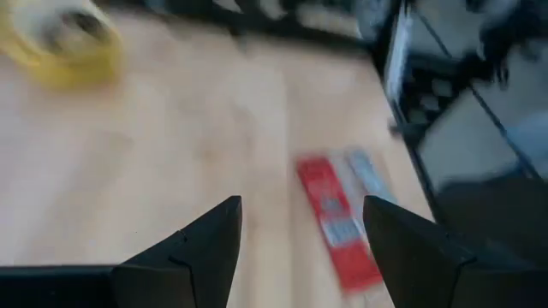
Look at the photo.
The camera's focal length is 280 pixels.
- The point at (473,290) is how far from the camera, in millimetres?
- 55 mm.
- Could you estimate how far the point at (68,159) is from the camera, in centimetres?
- 29.0 cm.
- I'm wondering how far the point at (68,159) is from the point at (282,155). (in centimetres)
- 23.7 cm.
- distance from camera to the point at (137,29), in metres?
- 0.463 m.
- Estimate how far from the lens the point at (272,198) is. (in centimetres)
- 31.3 cm.
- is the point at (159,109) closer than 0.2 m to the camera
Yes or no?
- No.
